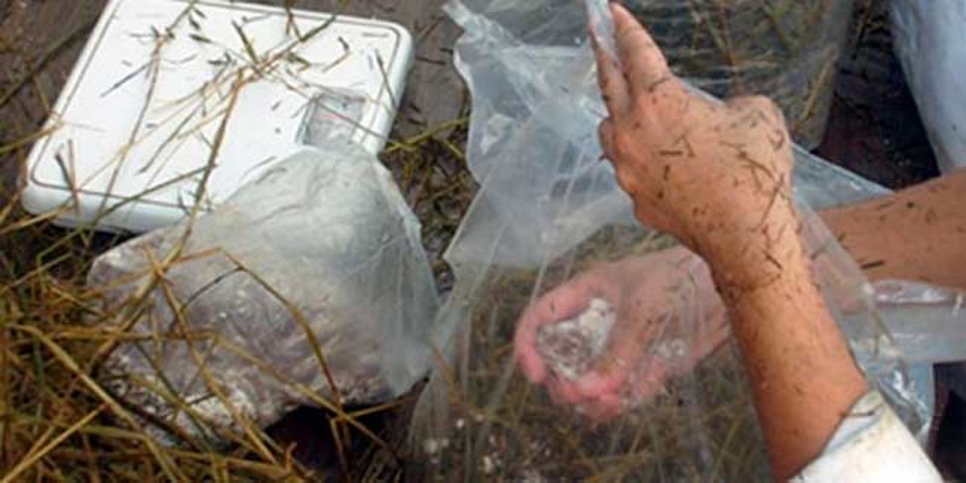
[request] Estimate depth: the clear plastic bag at pixel (272, 300). Give it in m. Roughly is fine. Answer in JSON.
[reply] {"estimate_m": 1.8}
[request] Depth to the clump of white spawn at pixel (577, 339), please. Give it in m. Roughly is fine. Answer in JSON.
[reply] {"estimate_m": 1.8}
[request] Distance between the clear plastic bag at pixel (272, 300) and the clump of white spawn at pixel (577, 339) please
Give it in m. Roughly is fine. Answer in JSON.
[reply] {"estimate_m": 0.3}
